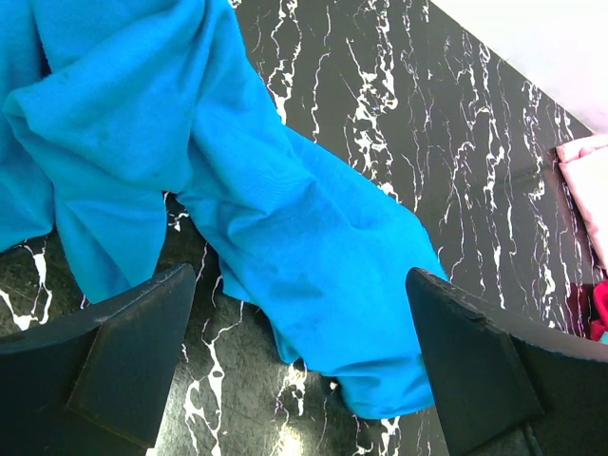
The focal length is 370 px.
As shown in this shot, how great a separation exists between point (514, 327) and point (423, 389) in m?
0.23

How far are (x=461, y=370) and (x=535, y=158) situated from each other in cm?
59.4

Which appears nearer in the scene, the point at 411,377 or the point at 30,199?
the point at 30,199

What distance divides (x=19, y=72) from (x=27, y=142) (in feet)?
0.09

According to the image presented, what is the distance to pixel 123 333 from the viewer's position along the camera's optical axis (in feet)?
0.30

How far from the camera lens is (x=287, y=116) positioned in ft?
1.08

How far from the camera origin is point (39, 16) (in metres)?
0.13

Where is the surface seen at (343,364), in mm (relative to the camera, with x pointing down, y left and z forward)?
(93, -27, 259)

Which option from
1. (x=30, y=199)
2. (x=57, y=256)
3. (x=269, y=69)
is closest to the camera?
(x=30, y=199)

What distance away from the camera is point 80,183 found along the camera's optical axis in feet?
0.53

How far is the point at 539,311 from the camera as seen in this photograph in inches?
19.09

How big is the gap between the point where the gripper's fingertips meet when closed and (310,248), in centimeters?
9.8

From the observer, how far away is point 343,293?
0.814 ft

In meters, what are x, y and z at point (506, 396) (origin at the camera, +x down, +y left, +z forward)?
(0.035, -0.043, 0.078)

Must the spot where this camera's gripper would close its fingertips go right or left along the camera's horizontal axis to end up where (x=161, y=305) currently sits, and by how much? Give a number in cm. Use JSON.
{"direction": "left", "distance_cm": 4.4}

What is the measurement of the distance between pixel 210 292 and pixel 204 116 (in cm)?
12.0

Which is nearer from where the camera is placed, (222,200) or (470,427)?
(470,427)

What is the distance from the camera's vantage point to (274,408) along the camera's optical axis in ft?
0.87

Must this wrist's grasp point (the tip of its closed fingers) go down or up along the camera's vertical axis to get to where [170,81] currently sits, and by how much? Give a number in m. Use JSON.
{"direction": "up", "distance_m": 0.080}

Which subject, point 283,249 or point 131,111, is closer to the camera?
point 131,111

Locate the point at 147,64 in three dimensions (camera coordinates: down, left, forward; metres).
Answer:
(-0.063, 0.059, 0.138)

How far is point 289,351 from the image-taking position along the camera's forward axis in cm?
27.3

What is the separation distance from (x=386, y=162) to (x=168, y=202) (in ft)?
0.75

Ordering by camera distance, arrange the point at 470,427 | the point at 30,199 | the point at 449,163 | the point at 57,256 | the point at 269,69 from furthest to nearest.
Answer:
the point at 449,163, the point at 269,69, the point at 57,256, the point at 30,199, the point at 470,427

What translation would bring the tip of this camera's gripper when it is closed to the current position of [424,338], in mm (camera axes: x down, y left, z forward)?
(19, -44, -18)

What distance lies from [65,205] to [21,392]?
0.510 ft

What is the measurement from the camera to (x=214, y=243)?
254 millimetres
